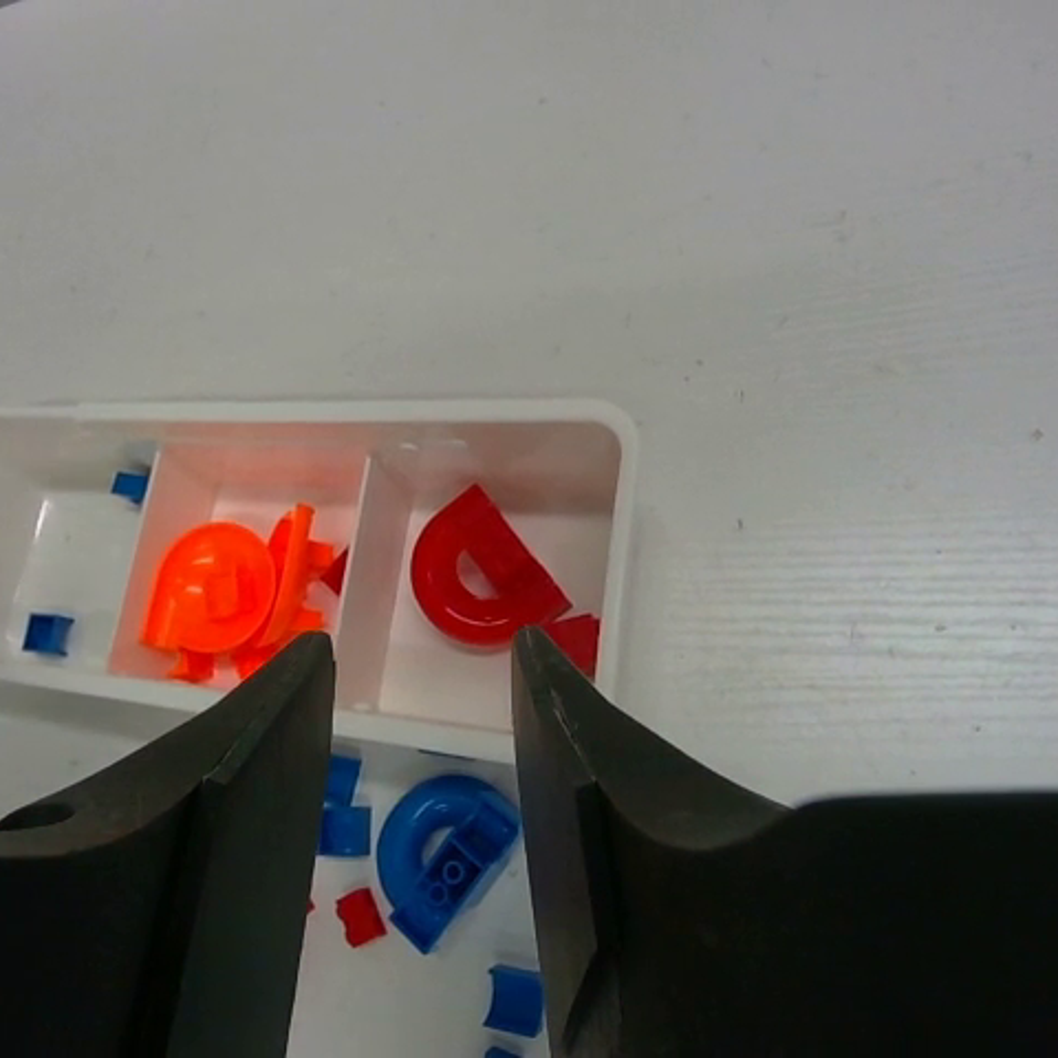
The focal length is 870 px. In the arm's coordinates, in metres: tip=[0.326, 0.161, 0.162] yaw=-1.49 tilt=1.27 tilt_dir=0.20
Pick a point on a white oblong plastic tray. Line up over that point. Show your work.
White oblong plastic tray: pixel (14, 530)
Spot straight below the gripper: (600, 748)
Error right in the image ≈ -0.243 m
Error up in the image ≈ 0.103 m
Image right, in the arm's axes = (cos(yaw), sin(yaw)) = (cos(-1.49), sin(-1.49)) = (0.081, -0.997)
Image up, in the arm's axes = (-sin(yaw), cos(yaw)) = (0.997, 0.081)
Move = error right × image right + error up × image up = -0.243 × (0.081, -0.997) + 0.103 × (0.997, 0.081) = (0.083, 0.251) m
New position = tip + move = (0.326, 0.161) + (0.083, 0.251) = (0.409, 0.412) m
Length of the move = √(0.083² + 0.251²) = 0.264 m
Lined up before the move (within 0.02 m)? 0.264 ≥ 0.02, so no
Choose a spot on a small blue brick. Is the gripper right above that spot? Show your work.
Small blue brick: pixel (342, 825)
Spot straight below the gripper: (600, 748)
Error right in the image ≈ -0.086 m
Error up in the image ≈ -0.021 m
Image right, in the arm's axes = (cos(yaw), sin(yaw)) = (cos(-1.49), sin(-1.49)) = (0.081, -0.997)
Image up, in the arm's axes = (-sin(yaw), cos(yaw)) = (0.997, 0.081)
Move = error right × image right + error up × image up = -0.086 × (0.081, -0.997) + (-0.021) × (0.997, 0.081) = (-0.028, 0.084) m
New position = tip + move = (0.326, 0.161) + (-0.028, 0.084) = (0.298, 0.245) m
Length of the move = √((-0.028)² + 0.084²) = 0.089 m
Lined up (within 0.02 m)? 0.089 ≥ 0.02, so no
